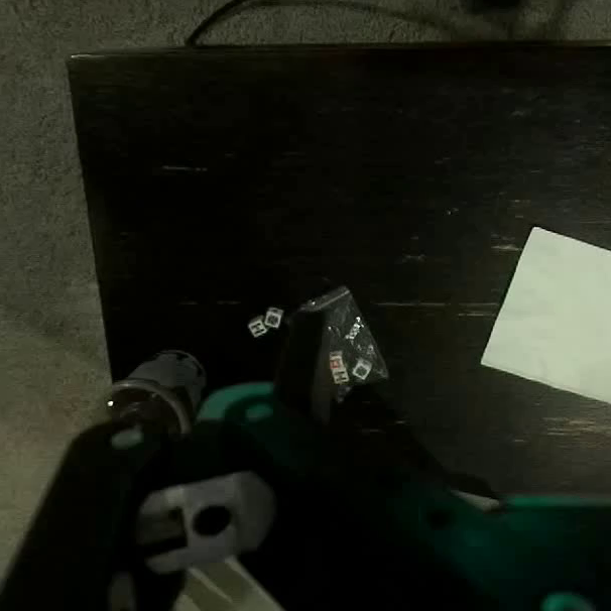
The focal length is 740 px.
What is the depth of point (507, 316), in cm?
79.8
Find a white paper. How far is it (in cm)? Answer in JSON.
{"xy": [585, 301], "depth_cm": 78.5}
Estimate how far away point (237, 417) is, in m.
0.114
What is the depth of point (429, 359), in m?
0.823
